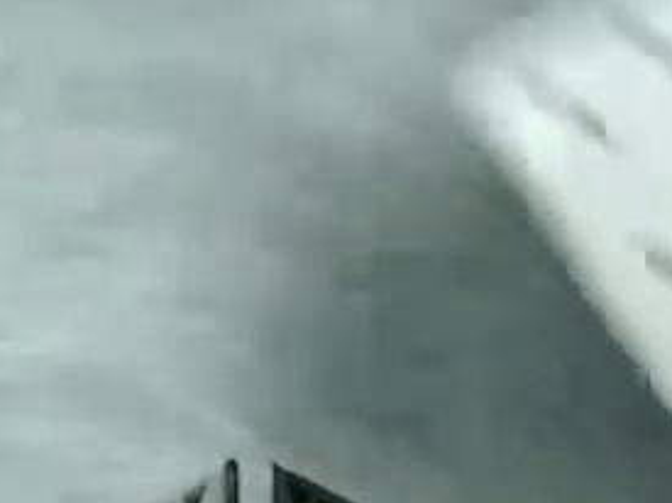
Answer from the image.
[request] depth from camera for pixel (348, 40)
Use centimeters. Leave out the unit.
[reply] 13.7
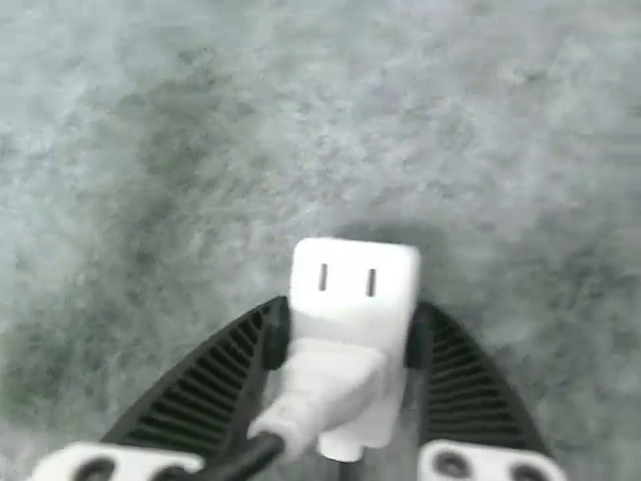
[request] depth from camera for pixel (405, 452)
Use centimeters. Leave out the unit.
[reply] 13.3
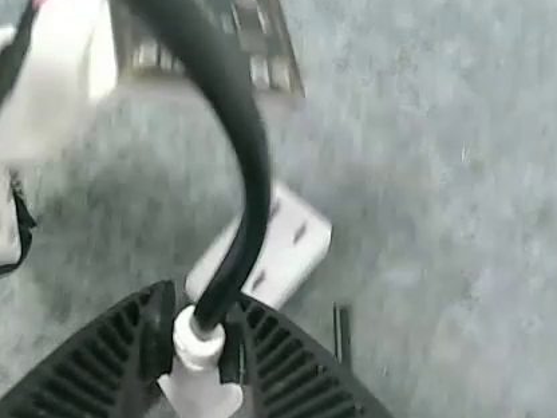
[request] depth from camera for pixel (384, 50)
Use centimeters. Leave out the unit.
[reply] 28.4
